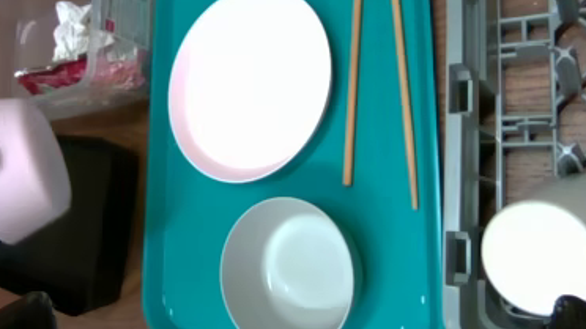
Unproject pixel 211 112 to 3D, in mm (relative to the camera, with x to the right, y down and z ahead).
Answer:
(-80, -52, 508)

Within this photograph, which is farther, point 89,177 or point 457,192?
point 89,177

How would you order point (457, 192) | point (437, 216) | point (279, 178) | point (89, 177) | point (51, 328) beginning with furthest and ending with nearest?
point (89, 177)
point (279, 178)
point (437, 216)
point (457, 192)
point (51, 328)

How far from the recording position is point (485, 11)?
334mm

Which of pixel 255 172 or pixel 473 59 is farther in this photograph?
pixel 255 172

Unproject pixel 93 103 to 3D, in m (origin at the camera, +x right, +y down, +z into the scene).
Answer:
(-0.219, -0.068, 0.562)

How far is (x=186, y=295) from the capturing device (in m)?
0.508

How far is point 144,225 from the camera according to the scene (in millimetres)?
529

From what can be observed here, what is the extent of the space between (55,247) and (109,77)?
24.6 centimetres

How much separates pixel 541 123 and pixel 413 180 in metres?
0.099

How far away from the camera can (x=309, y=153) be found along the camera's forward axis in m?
0.450

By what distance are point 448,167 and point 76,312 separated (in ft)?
1.459

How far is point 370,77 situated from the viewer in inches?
16.75

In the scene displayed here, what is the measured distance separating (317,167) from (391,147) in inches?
2.74

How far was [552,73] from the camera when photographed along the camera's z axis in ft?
1.112

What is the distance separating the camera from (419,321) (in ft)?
1.256

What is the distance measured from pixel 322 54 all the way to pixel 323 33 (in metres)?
0.018

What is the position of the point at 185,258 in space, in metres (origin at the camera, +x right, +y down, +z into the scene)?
(-0.107, 0.093, 0.514)

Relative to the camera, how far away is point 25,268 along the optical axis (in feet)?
2.153

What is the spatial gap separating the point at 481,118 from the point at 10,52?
66.5cm

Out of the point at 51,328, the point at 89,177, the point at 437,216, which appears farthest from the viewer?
the point at 89,177

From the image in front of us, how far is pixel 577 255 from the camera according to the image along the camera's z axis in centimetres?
18.5
